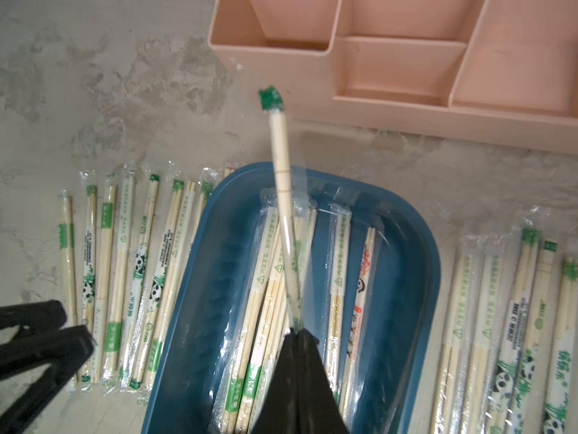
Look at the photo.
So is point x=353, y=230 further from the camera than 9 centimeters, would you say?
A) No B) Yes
B)
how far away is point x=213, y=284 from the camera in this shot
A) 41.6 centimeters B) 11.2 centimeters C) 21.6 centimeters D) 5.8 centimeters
C)
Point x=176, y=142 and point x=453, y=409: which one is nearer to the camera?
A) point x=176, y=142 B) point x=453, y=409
B)
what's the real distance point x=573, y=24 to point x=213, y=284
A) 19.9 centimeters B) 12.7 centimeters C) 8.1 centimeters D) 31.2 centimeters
D)
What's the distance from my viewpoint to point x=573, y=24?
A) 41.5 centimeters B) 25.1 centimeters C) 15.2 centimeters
C)
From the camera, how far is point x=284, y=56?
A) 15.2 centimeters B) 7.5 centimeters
A)
